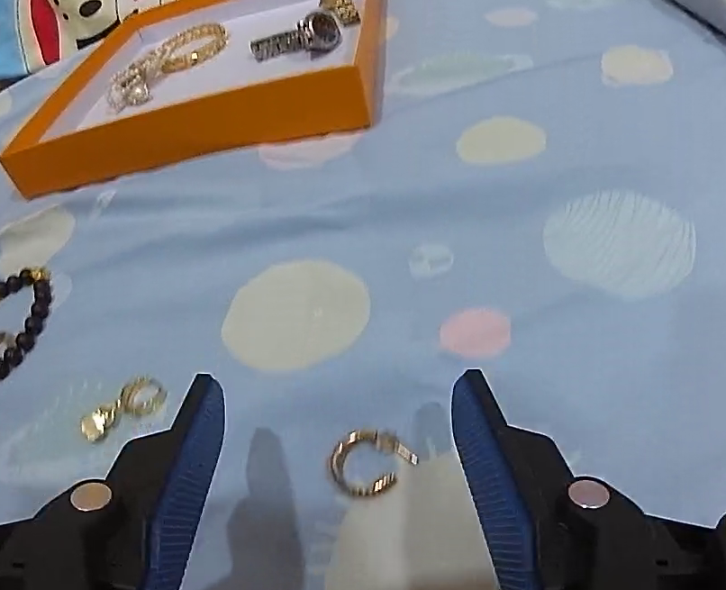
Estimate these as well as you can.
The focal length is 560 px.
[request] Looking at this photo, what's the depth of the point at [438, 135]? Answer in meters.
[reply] 0.218
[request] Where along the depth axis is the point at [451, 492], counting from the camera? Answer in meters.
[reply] 0.126
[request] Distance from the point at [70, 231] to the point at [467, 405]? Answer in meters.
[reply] 0.210
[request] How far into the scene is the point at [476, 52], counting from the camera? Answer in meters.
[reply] 0.257
